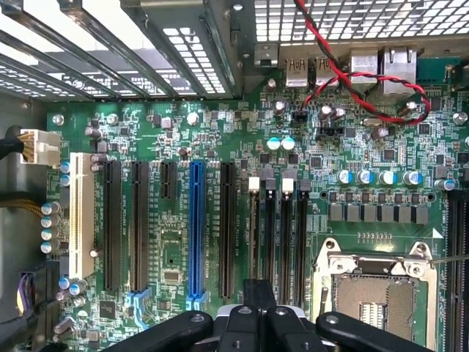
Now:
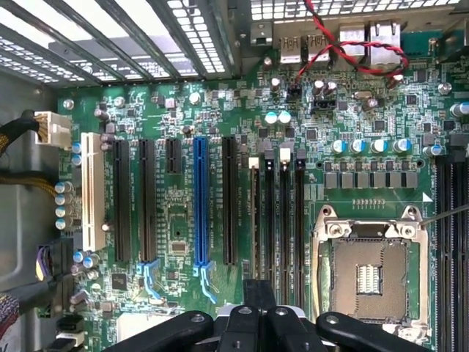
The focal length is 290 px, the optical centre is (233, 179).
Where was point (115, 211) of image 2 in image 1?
[105, 236]
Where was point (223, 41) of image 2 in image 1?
[224, 65]
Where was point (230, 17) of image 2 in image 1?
[232, 40]
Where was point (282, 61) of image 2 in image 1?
[287, 84]
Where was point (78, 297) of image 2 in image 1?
[63, 326]
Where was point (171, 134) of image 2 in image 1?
[166, 156]
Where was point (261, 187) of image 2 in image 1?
[261, 216]
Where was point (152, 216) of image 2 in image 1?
[144, 243]
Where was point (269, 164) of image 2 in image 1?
[270, 193]
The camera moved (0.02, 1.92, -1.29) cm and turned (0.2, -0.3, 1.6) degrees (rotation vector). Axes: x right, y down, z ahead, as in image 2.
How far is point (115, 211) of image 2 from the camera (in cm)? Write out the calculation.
Same point in image 1: (105, 236)
Lens distortion: small
Without the rotation = (105, 236) rotated by (-0.2, 0.3, -1.6) degrees = (108, 240)
Parallax in y = 240 - 211 = 29 px
Pixels from centre = 240 - 179 = 61 px
Depth = (focal length * move down - pixels from centre * move ahead) / parallax = (290 * 1.92 - 61 * (-1.29)) / 29 = (556.8 - (-78.69)) / 29 = 635.49 / 29 = 21.9 cm
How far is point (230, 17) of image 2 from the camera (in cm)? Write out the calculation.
Same point in image 1: (232, 40)
Lens distortion: small
Without the rotation = (232, 40) rotated by (-0.2, 0.3, -1.6) degrees = (230, 41)
Parallax in y = 41 - 17 = 24 px
Pixels from centre = 41 - 179 = -138 px
Depth = (focal length * move down - pixels from centre * move ahead) / parallax = (290 * 1.92 - (-138) * (-1.29)) / 24 = (556.8 - 178.02) / 24 = 378.78 / 24 = 15.8 cm
